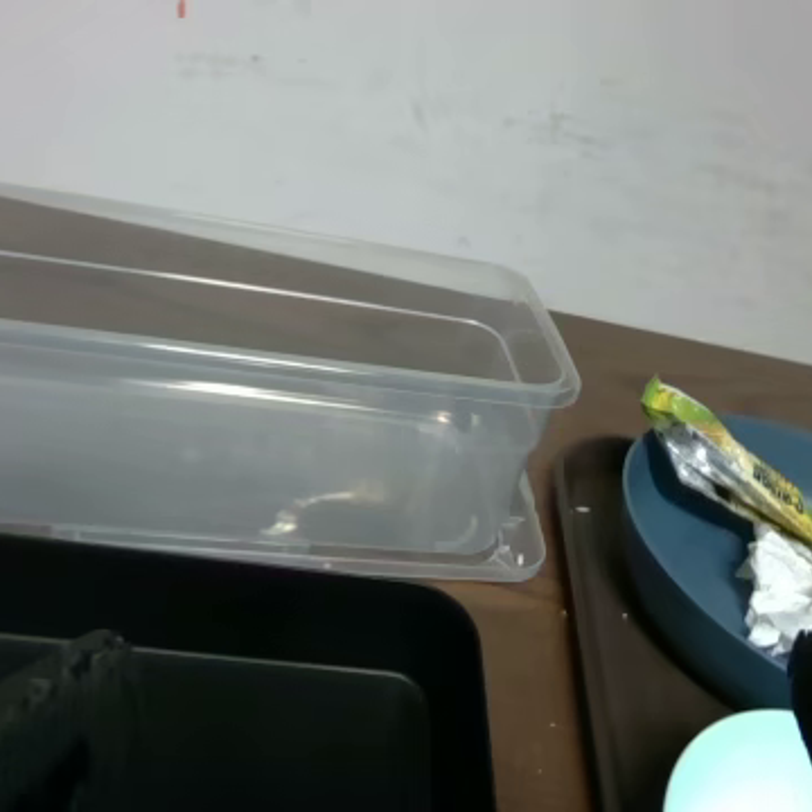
How big is the gap between the gripper tips and the black tray near (312,707)? Report lengths in m.
Answer:
0.192
Say whether the brown tray near (648,707) is left of the gripper. Write 1 for yes and 0 for no.
Answer:
0
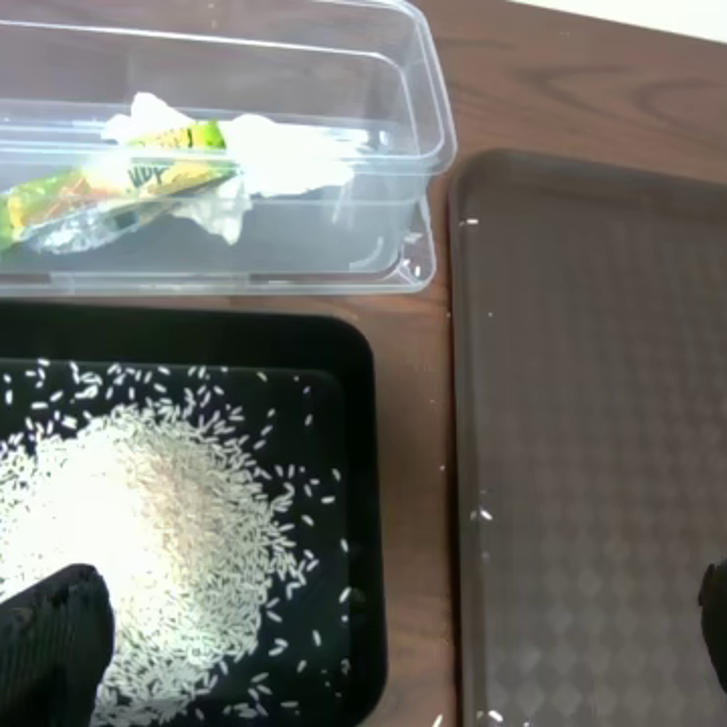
How big is the gap between the gripper tips and the brown tray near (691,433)? Report lengths in m.
Answer:
0.336
